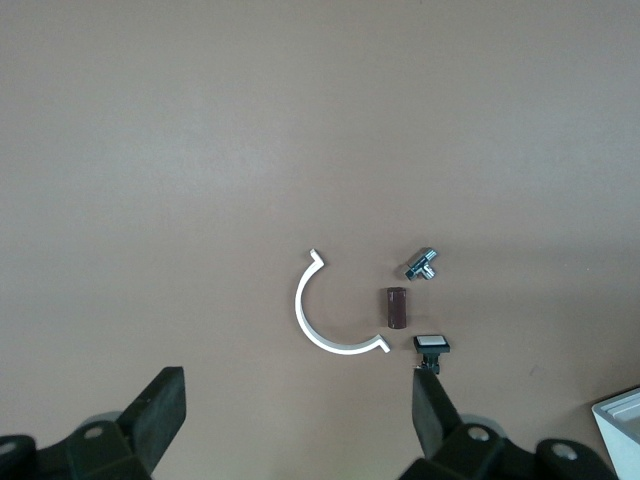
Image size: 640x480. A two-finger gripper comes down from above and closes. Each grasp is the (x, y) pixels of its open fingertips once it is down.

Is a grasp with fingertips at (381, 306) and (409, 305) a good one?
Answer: Yes

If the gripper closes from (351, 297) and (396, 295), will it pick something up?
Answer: No

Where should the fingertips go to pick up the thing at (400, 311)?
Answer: [[381, 307], [410, 306]]

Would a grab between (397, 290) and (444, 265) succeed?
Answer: No

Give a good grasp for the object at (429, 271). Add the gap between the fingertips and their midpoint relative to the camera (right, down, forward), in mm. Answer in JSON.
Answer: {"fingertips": [[410, 254], [435, 279]], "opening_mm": 58, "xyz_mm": [158, 36, 611]}

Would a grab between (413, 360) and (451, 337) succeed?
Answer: Yes

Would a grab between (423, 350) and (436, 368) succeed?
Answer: No

